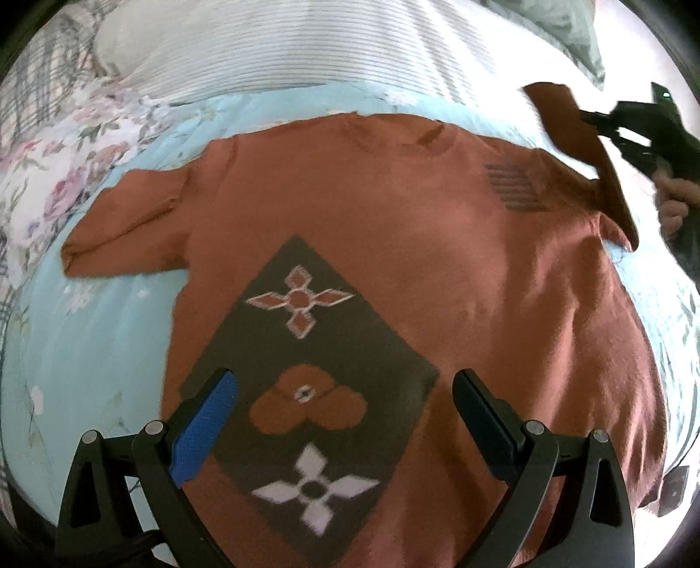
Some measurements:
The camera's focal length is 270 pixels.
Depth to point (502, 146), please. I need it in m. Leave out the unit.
0.324
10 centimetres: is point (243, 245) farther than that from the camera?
Yes
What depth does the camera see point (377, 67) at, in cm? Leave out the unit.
35.5
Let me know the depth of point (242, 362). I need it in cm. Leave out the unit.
15.7
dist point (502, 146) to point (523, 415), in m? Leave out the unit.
0.384
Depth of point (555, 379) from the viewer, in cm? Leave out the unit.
15.6
